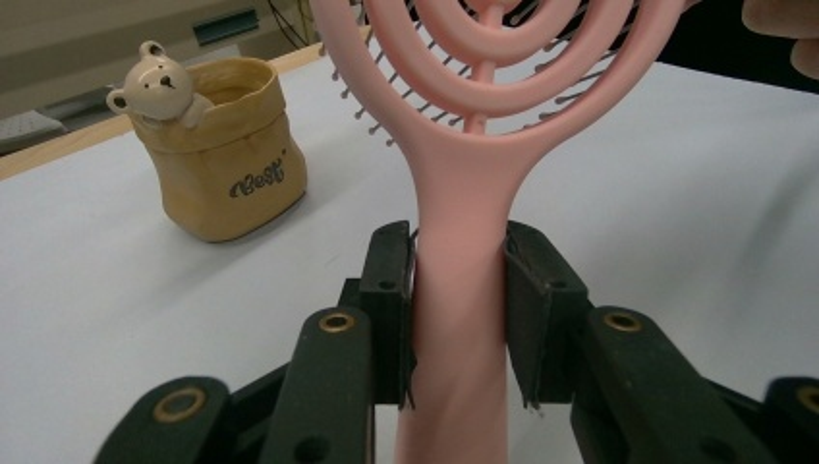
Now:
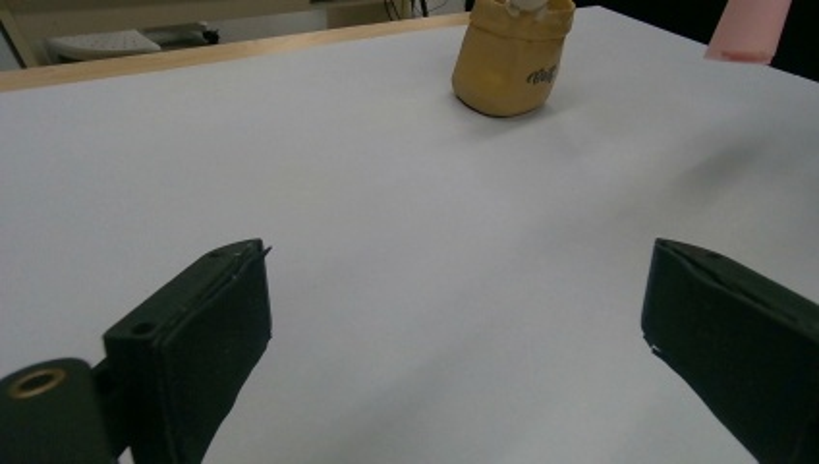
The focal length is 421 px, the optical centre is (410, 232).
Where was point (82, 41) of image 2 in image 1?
out of view
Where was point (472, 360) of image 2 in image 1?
out of view
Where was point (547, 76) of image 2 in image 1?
[267, 178]
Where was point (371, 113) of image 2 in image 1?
[46, 278]
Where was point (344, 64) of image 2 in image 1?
[60, 192]
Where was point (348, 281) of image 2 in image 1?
out of view
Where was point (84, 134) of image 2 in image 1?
out of view
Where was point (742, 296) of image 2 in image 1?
on the gripper
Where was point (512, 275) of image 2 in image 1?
out of view
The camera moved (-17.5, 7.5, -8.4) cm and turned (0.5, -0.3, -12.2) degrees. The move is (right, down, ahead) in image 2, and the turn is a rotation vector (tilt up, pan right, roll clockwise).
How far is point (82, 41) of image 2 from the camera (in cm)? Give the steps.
In image 1: out of view, so can't triangulate
Depth by eye ≈ 147.5 cm
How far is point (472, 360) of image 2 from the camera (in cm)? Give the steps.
In image 1: out of view, so can't triangulate
Depth by eye ≈ 17.2 cm
